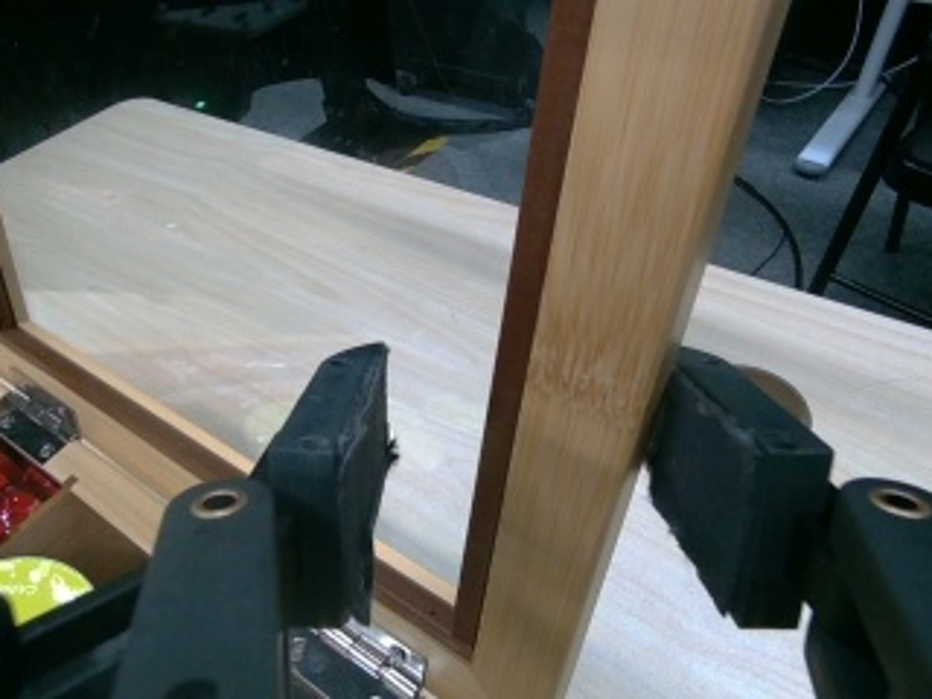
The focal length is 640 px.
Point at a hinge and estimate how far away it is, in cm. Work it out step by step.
Location: (36, 423)
Edges: (19, 446), (54, 399)
Apparent span = √((54 − 19)² + (446 − 399)²) = 59 px
Actual span ≈ 1.8 cm
Distance from the camera = focal length × actual span / apparent span = 640 × 1.8 / 59 = 19.5 cm
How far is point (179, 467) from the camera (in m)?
0.170
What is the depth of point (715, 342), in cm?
30.0
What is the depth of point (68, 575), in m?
0.168
